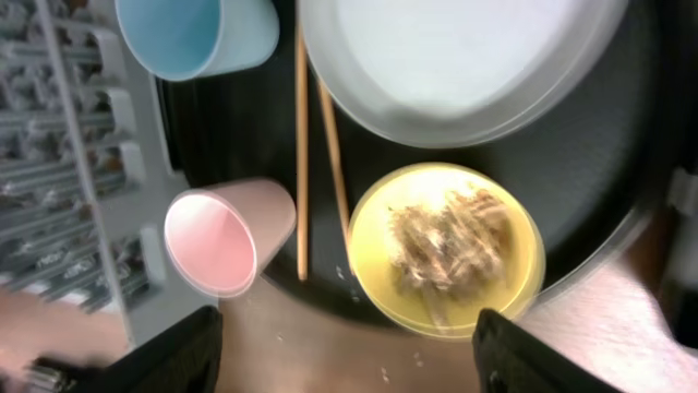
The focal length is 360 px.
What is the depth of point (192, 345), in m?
0.078
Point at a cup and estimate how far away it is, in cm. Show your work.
Location: (192, 38)
Edges: (125, 40), (277, 40)
Apparent span = 277 - 125 = 152 px
Physical span: about 10.0 cm
Depth = focal length * physical span / apparent span = 360 * 10.0 / 152 = 23.7 cm
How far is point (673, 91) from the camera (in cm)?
19.8
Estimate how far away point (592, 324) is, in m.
0.259
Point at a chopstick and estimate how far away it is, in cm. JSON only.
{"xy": [301, 66], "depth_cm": 27.1}
